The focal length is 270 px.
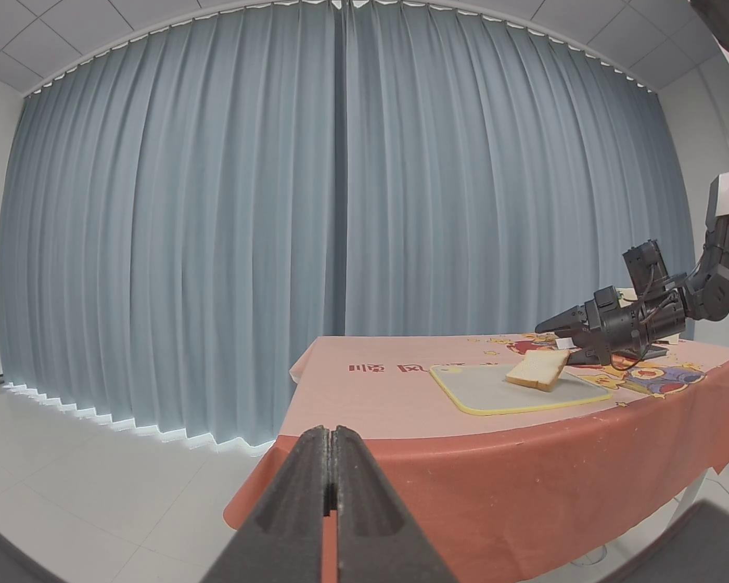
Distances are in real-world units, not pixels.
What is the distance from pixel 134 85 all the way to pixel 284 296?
1.87 metres

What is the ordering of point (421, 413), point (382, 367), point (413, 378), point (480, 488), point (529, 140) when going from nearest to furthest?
point (480, 488), point (421, 413), point (413, 378), point (382, 367), point (529, 140)

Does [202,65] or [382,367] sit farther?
[202,65]

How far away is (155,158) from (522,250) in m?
2.15

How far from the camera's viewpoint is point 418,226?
1.36m

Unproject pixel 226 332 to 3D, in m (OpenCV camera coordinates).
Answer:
(-0.708, 0.213, 1.277)

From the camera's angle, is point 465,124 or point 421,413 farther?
point 465,124

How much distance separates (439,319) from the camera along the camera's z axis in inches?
53.69

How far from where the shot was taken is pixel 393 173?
1.31 m

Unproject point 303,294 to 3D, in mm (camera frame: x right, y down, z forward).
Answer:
(-292, 15, 1275)

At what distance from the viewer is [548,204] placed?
142.4 centimetres

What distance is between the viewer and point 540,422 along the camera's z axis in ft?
0.89

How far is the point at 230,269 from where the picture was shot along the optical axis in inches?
50.32

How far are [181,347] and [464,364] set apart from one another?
53.98 inches

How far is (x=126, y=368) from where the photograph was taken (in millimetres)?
1205

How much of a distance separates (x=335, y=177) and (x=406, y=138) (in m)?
0.45

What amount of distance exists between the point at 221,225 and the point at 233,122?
0.60 m

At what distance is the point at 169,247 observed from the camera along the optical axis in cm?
122.0

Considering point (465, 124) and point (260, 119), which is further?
point (465, 124)

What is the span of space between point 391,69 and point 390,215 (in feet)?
3.02

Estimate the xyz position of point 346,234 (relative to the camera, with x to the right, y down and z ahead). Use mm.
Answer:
(-83, -271, 1270)

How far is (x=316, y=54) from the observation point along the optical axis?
1.26m

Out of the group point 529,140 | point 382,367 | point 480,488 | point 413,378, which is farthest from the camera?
point 529,140
